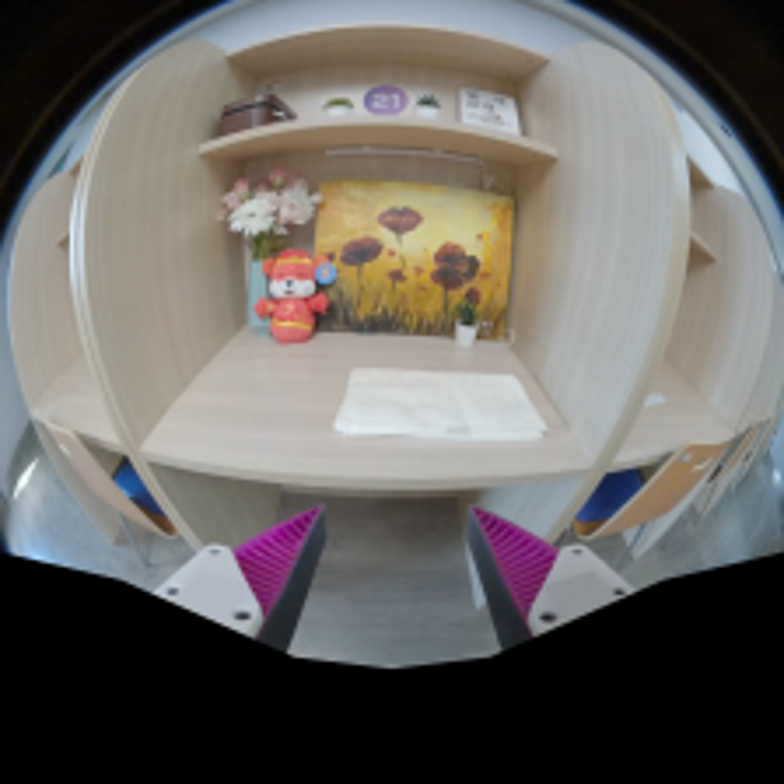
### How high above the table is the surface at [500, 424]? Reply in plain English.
It's 1.5 centimetres up.

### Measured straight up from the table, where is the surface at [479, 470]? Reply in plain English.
Its height is 0.0 centimetres.

